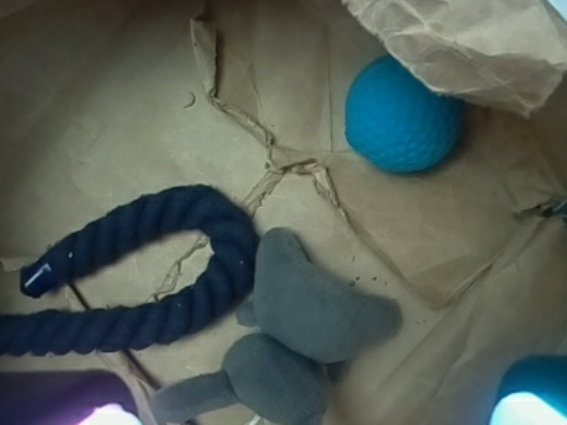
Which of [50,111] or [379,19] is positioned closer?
[379,19]

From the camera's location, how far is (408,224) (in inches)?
7.06

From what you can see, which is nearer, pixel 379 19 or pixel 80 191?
pixel 379 19

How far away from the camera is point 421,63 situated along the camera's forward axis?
3.64 inches

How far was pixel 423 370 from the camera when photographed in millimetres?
178

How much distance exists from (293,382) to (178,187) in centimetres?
8.4

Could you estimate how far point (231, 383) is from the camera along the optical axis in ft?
0.51

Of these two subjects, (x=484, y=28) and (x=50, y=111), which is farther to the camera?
(x=50, y=111)

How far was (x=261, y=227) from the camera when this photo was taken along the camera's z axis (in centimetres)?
18.8

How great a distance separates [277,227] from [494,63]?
0.11 meters

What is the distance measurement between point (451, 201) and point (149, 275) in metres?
0.12

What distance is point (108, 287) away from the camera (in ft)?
0.64

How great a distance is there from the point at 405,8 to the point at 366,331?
11.5 cm

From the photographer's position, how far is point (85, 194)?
194mm

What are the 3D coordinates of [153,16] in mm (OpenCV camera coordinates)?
(-51, -76, 189)

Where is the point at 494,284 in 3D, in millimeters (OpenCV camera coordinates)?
(78, 26, 172)

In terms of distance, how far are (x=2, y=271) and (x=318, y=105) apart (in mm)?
144

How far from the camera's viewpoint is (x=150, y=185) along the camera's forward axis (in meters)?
0.19

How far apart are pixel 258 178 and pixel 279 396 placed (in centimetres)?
8.2

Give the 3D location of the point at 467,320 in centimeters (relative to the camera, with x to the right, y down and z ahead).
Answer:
(6.9, 4.1, 17.6)

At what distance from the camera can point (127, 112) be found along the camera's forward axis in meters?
0.19
